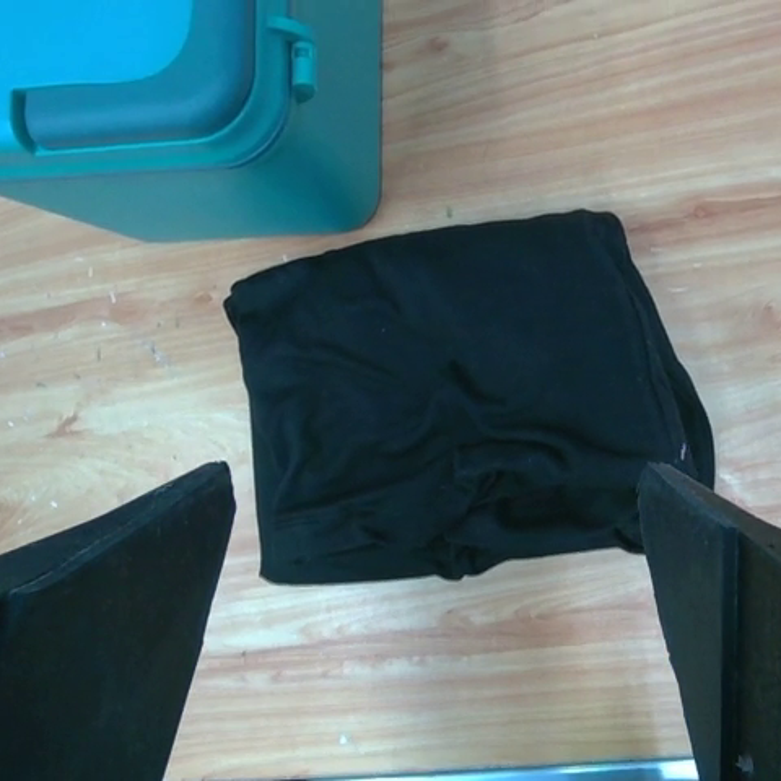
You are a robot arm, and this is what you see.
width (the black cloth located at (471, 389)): 0.207 m
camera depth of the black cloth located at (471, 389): 0.313 m
